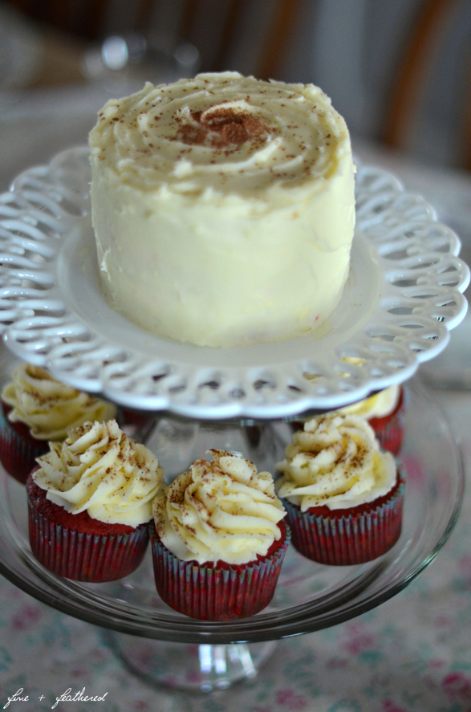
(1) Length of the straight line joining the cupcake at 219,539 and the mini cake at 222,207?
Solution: 0.160 meters.
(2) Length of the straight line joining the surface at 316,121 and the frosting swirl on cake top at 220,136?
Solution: 0.055 meters.
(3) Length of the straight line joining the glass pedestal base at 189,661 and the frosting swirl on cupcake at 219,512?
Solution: 0.132 meters.
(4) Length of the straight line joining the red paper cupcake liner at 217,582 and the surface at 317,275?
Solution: 0.159 meters.
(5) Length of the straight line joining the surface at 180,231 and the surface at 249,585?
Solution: 0.178 meters.
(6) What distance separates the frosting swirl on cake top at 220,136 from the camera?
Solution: 0.525 meters.
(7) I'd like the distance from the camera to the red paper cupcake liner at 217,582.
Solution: 0.519 meters.
